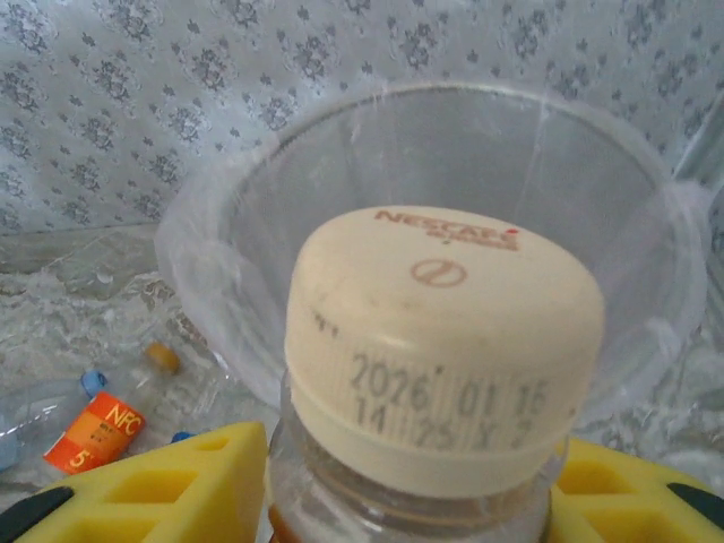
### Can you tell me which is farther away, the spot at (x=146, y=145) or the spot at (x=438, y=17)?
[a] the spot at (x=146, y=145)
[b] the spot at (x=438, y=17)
a

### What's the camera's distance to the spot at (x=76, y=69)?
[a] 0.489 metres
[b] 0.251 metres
a

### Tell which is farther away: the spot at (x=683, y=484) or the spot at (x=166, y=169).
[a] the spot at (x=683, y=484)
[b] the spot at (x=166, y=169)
b

